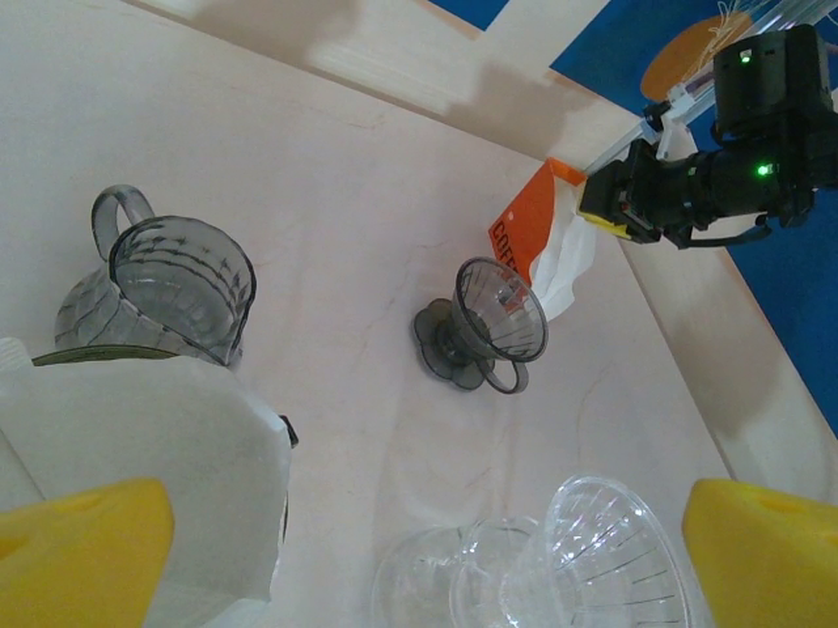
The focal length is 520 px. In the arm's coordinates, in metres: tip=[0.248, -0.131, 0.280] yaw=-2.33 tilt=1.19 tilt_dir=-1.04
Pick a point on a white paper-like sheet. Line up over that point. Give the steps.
White paper-like sheet: pixel (92, 424)
Spot straight below the gripper: (248, 586)
Error right in the image ≈ -0.057 m
Error up in the image ≈ 0.043 m
Image right, in the arm's axes = (cos(yaw), sin(yaw)) = (cos(-2.33), sin(-2.33)) = (-0.688, -0.725)
Image up, in the arm's axes = (-sin(yaw), cos(yaw)) = (0.725, -0.688)
Move = error right · image right + error up · image up = -0.057 · (-0.688, -0.725) + 0.043 · (0.725, -0.688) = (0.070, 0.012) m
Target = tip + move = (0.248, -0.131) + (0.070, 0.012) = (0.318, -0.119) m
Distance to move = √(0.070² + 0.012²) = 0.071 m
Lined up to begin with (within 0.02 m)? 0.071 ≥ 0.02, so no
